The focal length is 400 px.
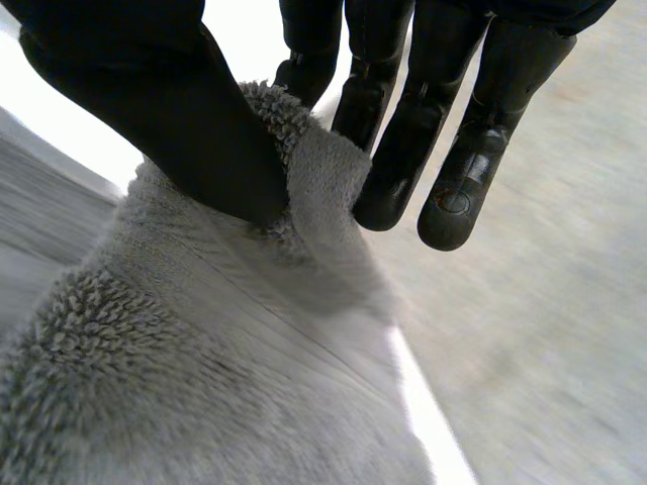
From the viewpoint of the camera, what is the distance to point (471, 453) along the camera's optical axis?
1.688 ft

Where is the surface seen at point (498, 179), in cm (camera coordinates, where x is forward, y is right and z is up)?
(61.9, 27.9, 9.3)

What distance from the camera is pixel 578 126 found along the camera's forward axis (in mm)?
579

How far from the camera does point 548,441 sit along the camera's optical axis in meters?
0.476

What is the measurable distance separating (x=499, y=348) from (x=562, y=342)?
7.6cm

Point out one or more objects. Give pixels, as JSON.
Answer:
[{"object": "towel", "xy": [201, 354]}]

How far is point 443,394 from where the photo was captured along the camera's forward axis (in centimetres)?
55.7

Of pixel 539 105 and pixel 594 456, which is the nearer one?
pixel 594 456

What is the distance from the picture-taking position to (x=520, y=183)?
1.963 ft

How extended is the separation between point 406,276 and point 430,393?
18.1 centimetres

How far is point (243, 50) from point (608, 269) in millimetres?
650

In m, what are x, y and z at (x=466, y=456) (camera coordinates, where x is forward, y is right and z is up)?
(0.517, 0.192, -0.284)

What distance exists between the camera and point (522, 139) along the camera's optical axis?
2.031ft

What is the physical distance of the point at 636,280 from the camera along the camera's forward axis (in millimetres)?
481

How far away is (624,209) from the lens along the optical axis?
0.513 m

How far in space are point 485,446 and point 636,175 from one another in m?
0.405
